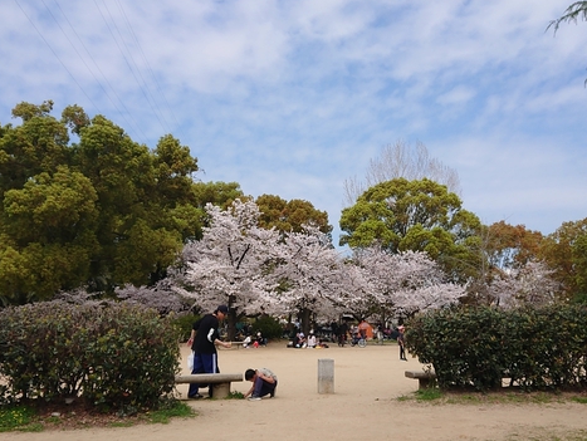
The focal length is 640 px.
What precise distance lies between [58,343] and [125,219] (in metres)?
21.6

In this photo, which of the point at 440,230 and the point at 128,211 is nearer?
the point at 128,211

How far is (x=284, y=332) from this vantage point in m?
40.4

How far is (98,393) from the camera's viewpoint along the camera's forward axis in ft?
27.3

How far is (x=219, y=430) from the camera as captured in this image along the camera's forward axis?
25.5 ft

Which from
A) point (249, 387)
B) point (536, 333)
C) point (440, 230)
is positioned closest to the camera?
point (536, 333)

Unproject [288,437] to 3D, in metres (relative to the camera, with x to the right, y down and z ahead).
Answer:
(-0.06, 2.50, 7.26)

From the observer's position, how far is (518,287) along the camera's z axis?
39953 mm

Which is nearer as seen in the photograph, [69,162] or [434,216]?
[69,162]

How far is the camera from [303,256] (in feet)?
107

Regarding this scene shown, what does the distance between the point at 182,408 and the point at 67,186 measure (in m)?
19.3

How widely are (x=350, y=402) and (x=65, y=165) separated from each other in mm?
20845

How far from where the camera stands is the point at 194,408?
9377 millimetres

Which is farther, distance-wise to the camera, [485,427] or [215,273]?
[215,273]

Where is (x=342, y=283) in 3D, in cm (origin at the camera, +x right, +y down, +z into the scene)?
(262, 336, 3388)

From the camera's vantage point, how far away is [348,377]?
608 inches

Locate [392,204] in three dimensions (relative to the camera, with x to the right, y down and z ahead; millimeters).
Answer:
(6348, -1030, 40697)

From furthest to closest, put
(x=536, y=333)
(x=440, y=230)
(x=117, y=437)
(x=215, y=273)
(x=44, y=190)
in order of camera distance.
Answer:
(x=440, y=230) > (x=215, y=273) > (x=44, y=190) > (x=536, y=333) > (x=117, y=437)

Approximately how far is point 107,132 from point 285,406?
2058 cm

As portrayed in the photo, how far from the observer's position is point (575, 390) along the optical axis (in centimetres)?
1048

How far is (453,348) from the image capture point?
1021cm

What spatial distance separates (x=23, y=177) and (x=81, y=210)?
10.7ft

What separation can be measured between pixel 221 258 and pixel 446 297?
12671mm
